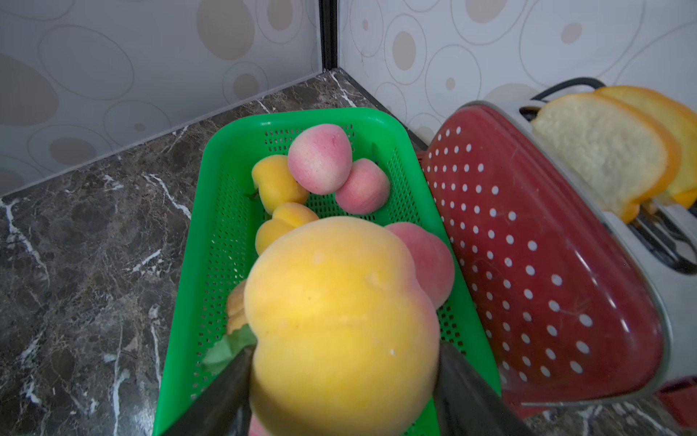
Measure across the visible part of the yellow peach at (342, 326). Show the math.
Real size ≈ 6.5 cm
Edge pixels: (249, 326), (438, 326)
Size in pixels = 438 − 249 = 189 px
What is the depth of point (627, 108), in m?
0.165
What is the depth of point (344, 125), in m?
0.359
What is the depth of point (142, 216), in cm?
36.8
